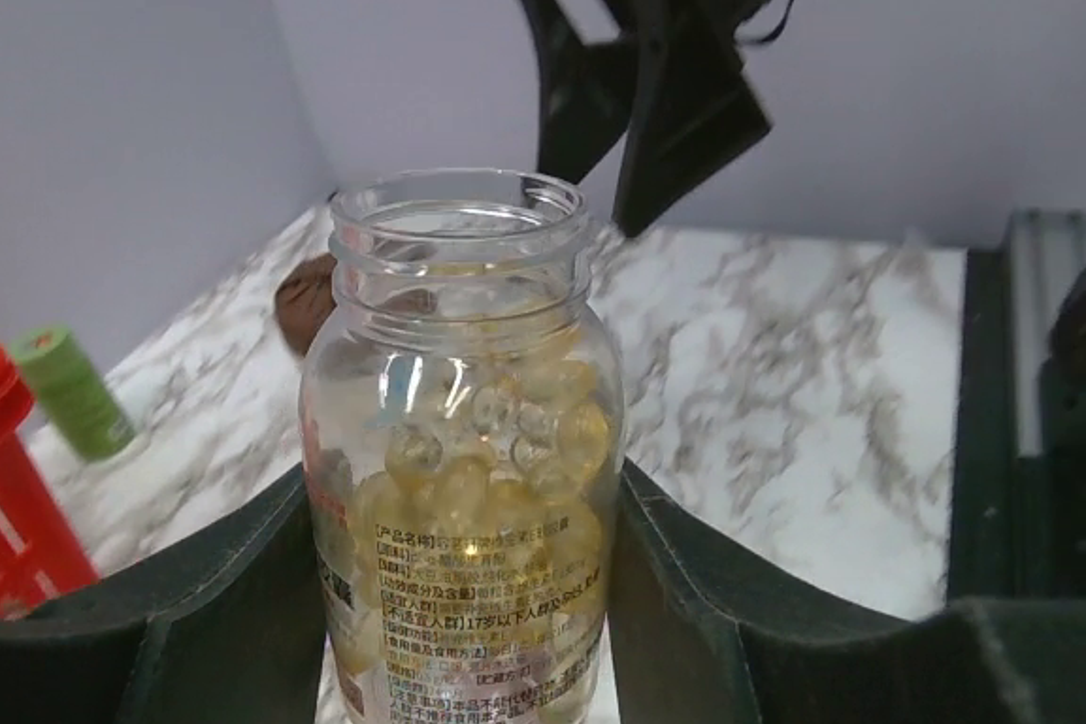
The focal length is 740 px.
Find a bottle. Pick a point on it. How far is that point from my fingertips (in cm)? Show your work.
Where the fingertips would meet: pixel (471, 475), depth ≈ 14.9 cm
Bottle: pixel (462, 391), depth ≈ 9.7 cm
Forward = object depth - fingertip depth = 9.7 - 14.9 = -5.2 cm
Right of the fingertips ≈ 0.1 cm
Down from the fingertips ≈ -1.8 cm
Straight-line distance = √(forward² + right² + down²) = √((-5.2)² + 0.1² + (-1.8)²) = 5.5 cm
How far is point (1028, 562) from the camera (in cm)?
39.4
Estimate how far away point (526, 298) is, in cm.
9.4
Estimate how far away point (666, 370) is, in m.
0.566
